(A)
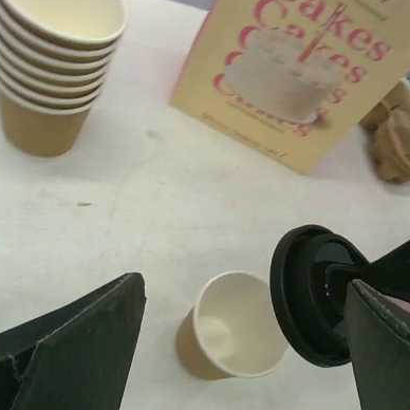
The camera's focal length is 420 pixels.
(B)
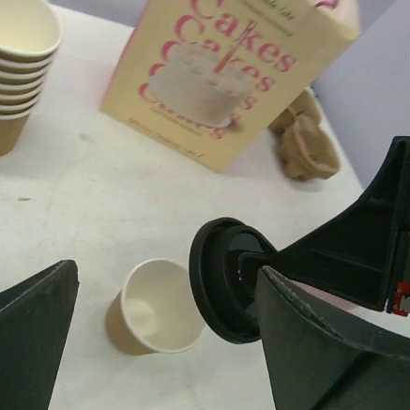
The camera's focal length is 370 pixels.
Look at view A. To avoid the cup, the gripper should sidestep right.
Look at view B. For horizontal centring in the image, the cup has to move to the right.
